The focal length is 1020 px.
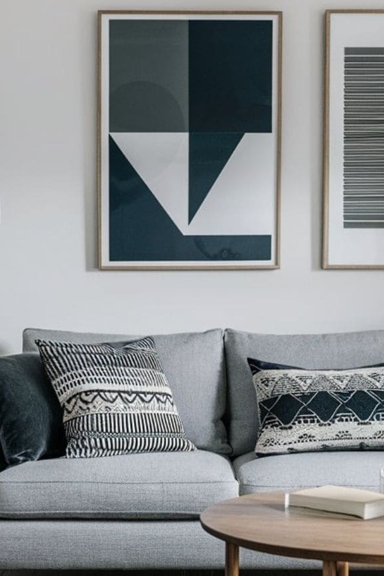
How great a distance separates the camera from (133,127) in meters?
4.02

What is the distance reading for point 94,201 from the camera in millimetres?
4035

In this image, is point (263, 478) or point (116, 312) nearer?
point (263, 478)

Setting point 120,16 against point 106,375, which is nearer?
point 106,375

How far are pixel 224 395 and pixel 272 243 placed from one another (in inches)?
26.4

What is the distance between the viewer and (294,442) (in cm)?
336

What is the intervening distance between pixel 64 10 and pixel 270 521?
8.21ft

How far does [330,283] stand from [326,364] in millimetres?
461

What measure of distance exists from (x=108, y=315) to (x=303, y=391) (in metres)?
0.95

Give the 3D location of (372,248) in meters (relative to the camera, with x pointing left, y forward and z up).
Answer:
(-0.71, 4.03, 0.15)

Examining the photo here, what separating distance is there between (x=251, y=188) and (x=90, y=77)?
2.52ft

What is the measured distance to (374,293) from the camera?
404 cm

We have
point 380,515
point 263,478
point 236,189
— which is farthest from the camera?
point 236,189

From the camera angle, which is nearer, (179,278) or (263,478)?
(263,478)

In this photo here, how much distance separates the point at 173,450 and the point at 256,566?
0.53m

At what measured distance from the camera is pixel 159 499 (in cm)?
300

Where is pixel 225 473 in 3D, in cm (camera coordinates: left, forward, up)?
(-10, 308, -56)

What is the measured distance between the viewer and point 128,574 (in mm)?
3501

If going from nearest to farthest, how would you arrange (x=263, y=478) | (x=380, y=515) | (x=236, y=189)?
(x=380, y=515)
(x=263, y=478)
(x=236, y=189)

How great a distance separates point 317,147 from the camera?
4052 millimetres

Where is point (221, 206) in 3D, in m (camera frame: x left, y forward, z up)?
(-0.12, 4.01, 0.32)

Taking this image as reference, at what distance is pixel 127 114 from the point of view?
13.2 ft

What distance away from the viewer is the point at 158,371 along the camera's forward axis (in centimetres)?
353
